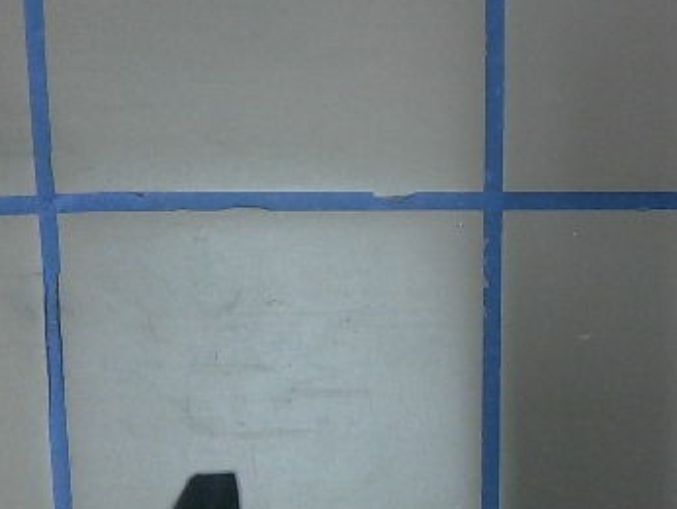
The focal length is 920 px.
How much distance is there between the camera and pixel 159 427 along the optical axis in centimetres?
52.1

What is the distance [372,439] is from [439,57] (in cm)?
21.0

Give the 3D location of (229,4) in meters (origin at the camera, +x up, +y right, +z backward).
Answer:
(0.129, -0.055, -0.485)

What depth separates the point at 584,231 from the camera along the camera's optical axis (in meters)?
0.476

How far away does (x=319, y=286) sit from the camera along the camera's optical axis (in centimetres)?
49.9

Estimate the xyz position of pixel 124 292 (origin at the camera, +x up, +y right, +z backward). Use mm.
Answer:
(-21, -115, -514)

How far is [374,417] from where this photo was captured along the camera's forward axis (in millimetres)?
504

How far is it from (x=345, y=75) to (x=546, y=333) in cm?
17.4

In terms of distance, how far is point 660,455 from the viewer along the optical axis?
48.6 centimetres

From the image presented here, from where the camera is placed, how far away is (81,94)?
1.648 ft

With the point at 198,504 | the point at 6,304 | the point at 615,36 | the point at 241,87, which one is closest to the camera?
the point at 198,504

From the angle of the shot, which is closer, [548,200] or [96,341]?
[548,200]

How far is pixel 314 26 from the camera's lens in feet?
1.578

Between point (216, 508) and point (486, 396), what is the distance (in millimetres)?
376

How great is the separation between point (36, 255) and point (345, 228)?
0.168 metres

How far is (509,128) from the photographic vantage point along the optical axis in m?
0.474

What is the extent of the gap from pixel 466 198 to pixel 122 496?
25.5cm

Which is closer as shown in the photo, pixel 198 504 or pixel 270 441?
pixel 198 504

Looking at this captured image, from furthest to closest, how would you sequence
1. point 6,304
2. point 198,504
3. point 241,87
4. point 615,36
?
point 6,304 → point 241,87 → point 615,36 → point 198,504

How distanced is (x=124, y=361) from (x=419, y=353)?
162 millimetres

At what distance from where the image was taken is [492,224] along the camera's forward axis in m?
0.482

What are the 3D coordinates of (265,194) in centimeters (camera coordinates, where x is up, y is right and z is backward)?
(3.2, -3.8, -49.6)

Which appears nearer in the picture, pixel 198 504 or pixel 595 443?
pixel 198 504
